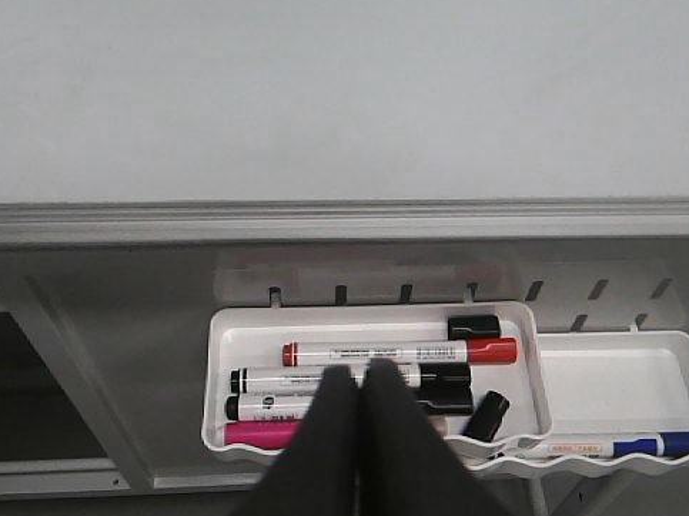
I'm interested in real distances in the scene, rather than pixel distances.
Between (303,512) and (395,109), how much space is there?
23.0cm

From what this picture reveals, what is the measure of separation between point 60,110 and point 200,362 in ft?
0.773

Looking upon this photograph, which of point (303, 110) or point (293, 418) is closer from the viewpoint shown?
point (303, 110)

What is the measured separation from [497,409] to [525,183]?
0.532 feet

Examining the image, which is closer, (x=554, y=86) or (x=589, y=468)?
(x=554, y=86)

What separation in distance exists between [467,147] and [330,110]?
2.37 inches

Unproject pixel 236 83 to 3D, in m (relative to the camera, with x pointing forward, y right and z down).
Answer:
(0.278, -0.043, -0.070)

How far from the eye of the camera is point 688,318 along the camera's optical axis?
0.465 meters

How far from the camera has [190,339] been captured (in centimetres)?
45.1

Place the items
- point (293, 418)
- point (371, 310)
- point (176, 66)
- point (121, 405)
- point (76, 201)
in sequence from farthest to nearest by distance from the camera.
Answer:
point (121, 405) > point (371, 310) > point (293, 418) > point (76, 201) > point (176, 66)

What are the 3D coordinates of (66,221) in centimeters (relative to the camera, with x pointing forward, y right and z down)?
(29.6, -11.6, -1.5)

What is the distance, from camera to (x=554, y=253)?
12.98 inches

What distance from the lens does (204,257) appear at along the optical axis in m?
0.321

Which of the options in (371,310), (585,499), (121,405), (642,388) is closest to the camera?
(371,310)

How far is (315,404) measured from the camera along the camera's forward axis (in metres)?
0.098

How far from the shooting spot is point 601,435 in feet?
1.441

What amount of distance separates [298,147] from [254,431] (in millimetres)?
181

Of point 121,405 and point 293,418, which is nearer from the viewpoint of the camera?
point 293,418

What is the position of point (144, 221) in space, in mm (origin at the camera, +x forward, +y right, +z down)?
(298, -84, -15)

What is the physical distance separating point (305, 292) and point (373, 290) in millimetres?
40

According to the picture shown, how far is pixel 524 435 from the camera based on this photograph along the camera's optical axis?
0.399 meters

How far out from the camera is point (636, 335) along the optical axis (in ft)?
1.545

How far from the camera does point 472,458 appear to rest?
412 mm
